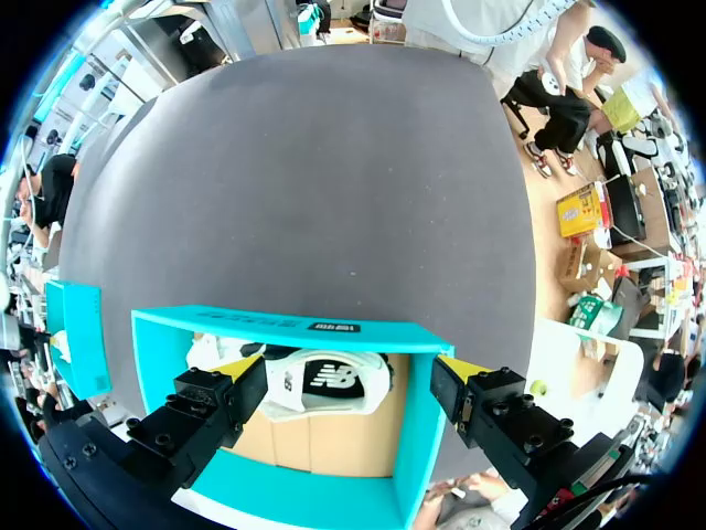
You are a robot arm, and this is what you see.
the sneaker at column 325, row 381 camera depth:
27 cm.
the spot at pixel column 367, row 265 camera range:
33 cm.
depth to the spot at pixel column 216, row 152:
36 cm.
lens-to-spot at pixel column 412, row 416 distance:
27 cm.
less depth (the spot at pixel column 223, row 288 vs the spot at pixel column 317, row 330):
The spot at pixel column 317, row 330.
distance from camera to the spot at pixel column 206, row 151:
36 cm.
